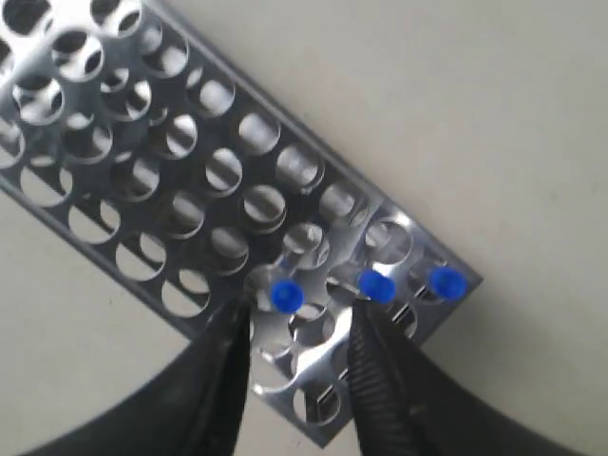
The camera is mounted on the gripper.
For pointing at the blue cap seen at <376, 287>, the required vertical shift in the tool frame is down.
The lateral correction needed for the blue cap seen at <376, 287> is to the right.
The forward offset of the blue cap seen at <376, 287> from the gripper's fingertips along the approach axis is 6.7 centimetres.
